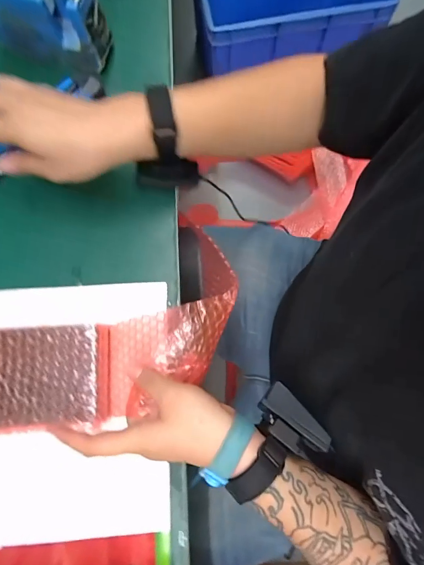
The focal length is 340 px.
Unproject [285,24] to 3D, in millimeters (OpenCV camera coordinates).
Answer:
(205, -695, 965)

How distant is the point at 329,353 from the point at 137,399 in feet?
0.62

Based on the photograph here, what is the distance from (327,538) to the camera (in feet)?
0.86

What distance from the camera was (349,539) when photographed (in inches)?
10.35

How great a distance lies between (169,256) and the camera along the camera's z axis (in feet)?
1.30

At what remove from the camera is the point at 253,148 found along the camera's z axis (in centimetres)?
38.2

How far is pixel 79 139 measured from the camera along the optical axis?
0.33m

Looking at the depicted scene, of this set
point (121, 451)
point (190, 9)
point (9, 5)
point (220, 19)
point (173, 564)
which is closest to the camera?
point (121, 451)

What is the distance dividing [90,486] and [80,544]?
0.06m

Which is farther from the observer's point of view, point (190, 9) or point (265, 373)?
point (190, 9)

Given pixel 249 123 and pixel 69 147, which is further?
pixel 249 123

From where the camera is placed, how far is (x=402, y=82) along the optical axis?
0.25 meters

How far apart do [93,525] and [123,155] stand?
1.215ft

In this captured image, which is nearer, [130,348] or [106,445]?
[106,445]

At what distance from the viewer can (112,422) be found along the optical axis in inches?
13.21

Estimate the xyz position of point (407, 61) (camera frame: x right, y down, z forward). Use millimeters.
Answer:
(145, -161, 253)

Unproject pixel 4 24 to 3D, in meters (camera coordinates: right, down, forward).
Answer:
(-0.235, -0.292, 0.428)

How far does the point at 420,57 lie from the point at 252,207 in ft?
3.24

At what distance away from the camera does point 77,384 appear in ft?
1.11

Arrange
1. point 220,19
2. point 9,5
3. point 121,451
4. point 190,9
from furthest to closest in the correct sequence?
point 220,19 → point 190,9 → point 9,5 → point 121,451

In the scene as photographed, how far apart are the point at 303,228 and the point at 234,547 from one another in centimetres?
83.8

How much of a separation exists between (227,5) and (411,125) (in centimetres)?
151.8

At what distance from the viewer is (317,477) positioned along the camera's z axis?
0.950 ft
